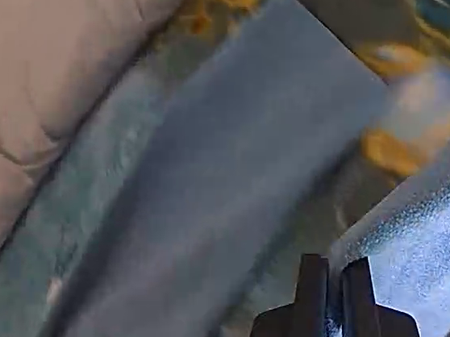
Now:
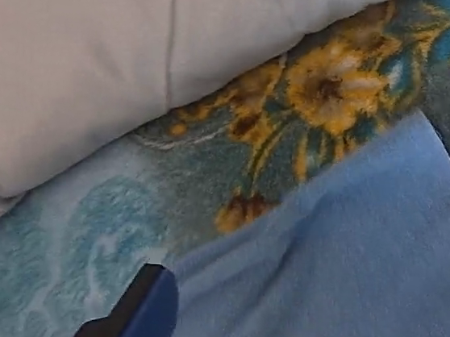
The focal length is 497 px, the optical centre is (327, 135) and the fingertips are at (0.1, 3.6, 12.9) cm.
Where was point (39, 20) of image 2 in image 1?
[53, 6]
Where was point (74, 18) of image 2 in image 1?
out of view
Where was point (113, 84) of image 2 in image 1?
[110, 29]
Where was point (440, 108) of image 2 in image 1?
out of view
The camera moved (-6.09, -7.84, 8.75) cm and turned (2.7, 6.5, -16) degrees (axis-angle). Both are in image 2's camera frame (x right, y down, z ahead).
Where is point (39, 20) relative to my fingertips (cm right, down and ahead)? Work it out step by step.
In image 1: (53, 6)
Lens distortion: too large to triangulate
Depth ≈ 21.0 cm
Right of the camera ≈ -14.1 cm
Down from the camera ≈ -5.7 cm
Offset = (right, down, depth) - fingertips = (-14.1, -5.7, 21.0) - (0.1, 3.6, 12.9) = (-14.2, -9.3, 8.1) cm
Would closing now pinch that exact spot? no
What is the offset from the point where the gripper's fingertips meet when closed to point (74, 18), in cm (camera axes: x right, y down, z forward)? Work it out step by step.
In image 1: out of view, so can't triangulate
Depth ≈ 20.6 cm
Right of the camera ≈ -11.8 cm
Down from the camera ≈ -5.5 cm
Offset = (right, down, depth) - fingertips = (-11.8, -5.5, 20.6) - (0.1, 3.6, 12.9) = (-11.9, -9.1, 7.7) cm
Would closing now pinch that exact spot? no
